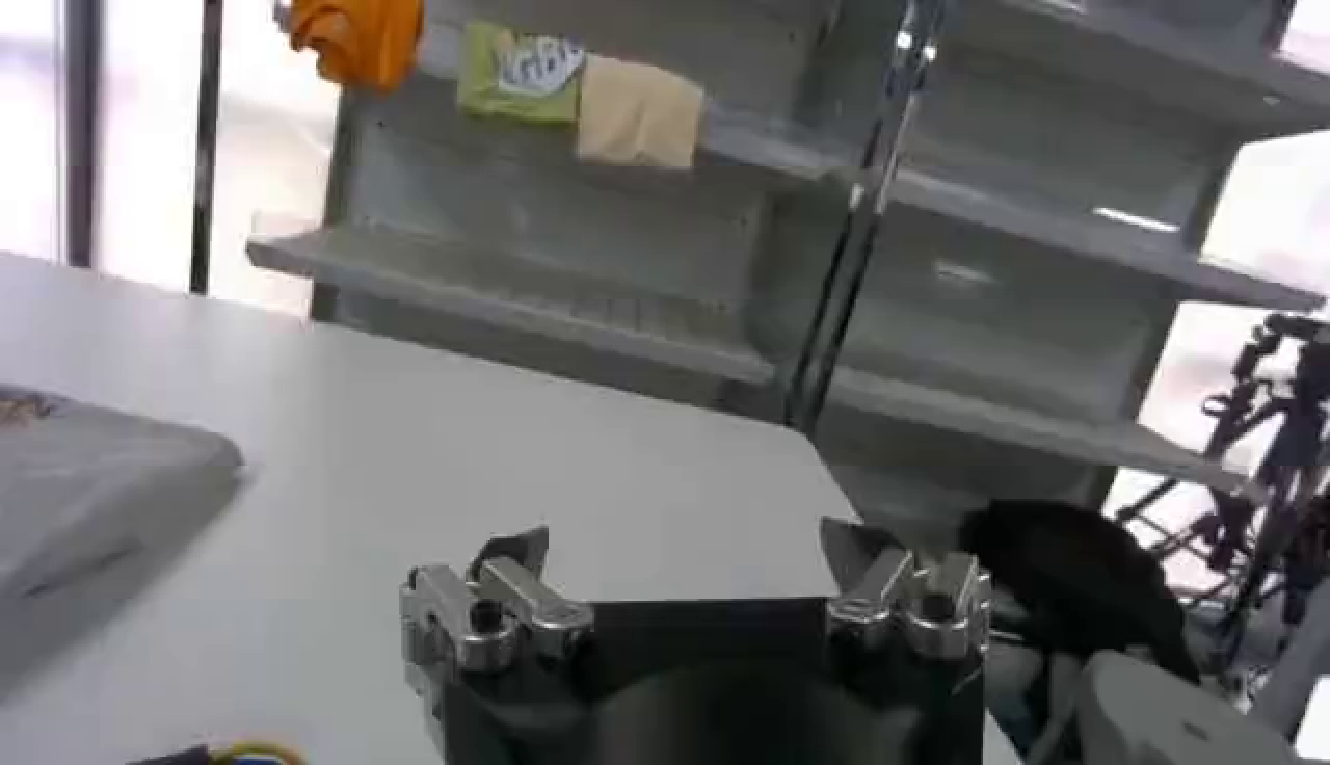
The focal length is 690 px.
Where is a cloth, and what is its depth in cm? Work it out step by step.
Location: (362, 63)
Endpoints: (291, 44), (416, 44)
Size in pixels = 416 − 291 = 125 px
Actual size ≈ 18.8 cm
Depth = focal length × actual size ÷ size in pixels = 690 × 18.8 ÷ 125 = 103.8 cm
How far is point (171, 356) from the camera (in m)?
0.494
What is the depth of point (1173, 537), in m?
1.665
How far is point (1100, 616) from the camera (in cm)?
128.4
